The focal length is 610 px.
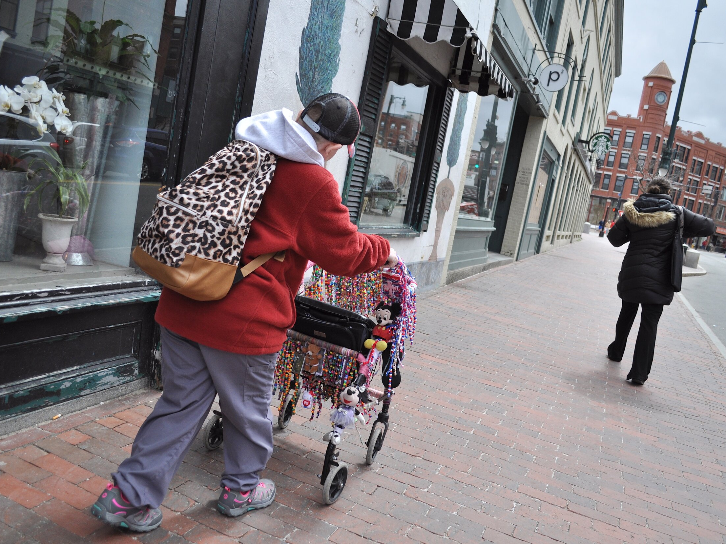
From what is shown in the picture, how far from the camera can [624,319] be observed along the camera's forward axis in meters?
7.11

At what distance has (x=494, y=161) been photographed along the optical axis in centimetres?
1356

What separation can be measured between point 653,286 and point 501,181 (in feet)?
31.2

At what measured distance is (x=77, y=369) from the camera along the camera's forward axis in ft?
11.3

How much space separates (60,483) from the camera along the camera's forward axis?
2.78 metres

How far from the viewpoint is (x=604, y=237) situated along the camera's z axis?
62.0 metres

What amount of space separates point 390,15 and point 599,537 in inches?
199

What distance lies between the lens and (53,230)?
3582 mm

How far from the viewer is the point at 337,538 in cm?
278

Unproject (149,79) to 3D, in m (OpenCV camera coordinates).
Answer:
(-1.36, -1.23, 3.90)

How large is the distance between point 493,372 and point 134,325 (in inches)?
141

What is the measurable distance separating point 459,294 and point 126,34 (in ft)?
23.9

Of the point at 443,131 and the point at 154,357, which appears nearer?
the point at 154,357

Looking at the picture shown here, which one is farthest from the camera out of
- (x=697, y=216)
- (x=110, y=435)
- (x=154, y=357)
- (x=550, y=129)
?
(x=550, y=129)

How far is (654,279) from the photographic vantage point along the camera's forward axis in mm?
6418

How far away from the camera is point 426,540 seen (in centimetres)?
292

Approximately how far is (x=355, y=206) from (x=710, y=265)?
1446 inches

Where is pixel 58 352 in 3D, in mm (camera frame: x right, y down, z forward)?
(-1648, 438, 3298)

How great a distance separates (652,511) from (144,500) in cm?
292

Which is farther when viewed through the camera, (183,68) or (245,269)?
(183,68)

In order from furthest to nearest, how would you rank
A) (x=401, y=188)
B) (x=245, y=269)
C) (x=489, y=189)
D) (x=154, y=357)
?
(x=489, y=189) > (x=401, y=188) > (x=154, y=357) > (x=245, y=269)

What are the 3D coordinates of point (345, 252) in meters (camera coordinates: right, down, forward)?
(-0.07, -0.08, 2.52)
